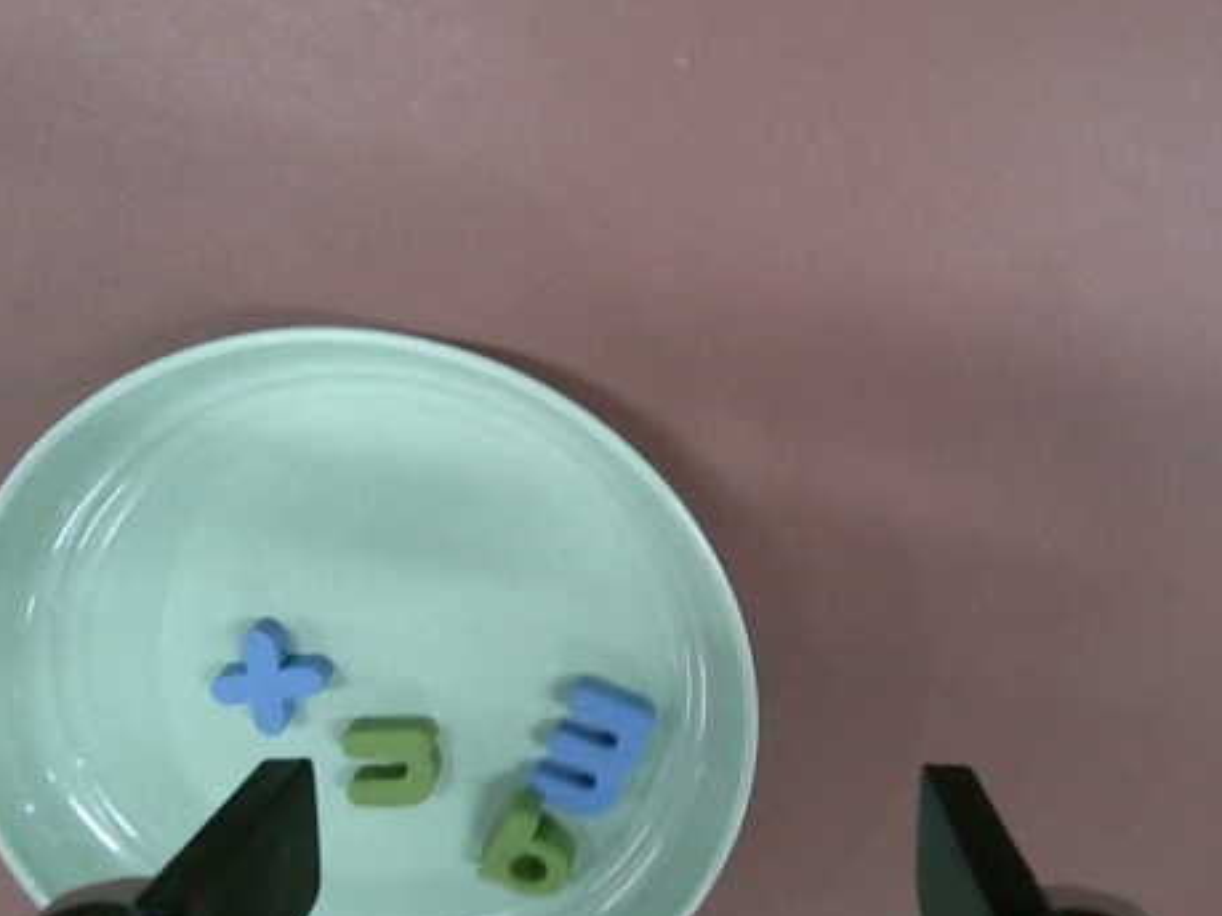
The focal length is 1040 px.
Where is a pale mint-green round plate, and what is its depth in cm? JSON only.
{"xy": [451, 533], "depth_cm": 26.7}
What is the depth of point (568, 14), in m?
0.242
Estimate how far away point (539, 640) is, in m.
0.275
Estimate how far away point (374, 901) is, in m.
0.292
